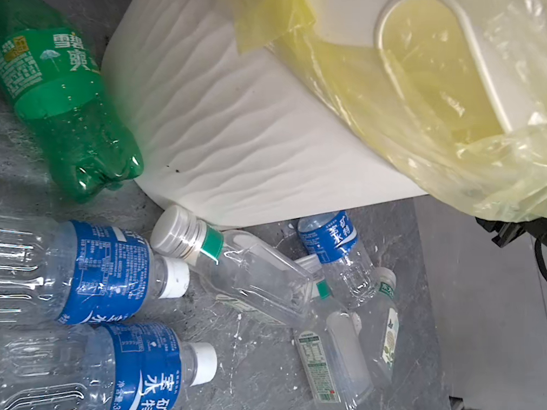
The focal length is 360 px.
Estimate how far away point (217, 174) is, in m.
0.25
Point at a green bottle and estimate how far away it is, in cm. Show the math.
Position in the image: (55, 84)
Edge pixels: (2, 87), (84, 43)
Apparent size = sqrt((84 - 2)**2 + (87 - 43)**2) = 93 px
Actual size ~ 5.8 cm
Depth = focal length * actual size / apparent size = 360 * 5.8 / 93 = 22.5 cm
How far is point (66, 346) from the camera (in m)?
0.22
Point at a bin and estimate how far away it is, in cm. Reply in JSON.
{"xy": [241, 118], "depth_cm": 20.6}
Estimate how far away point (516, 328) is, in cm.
68.3
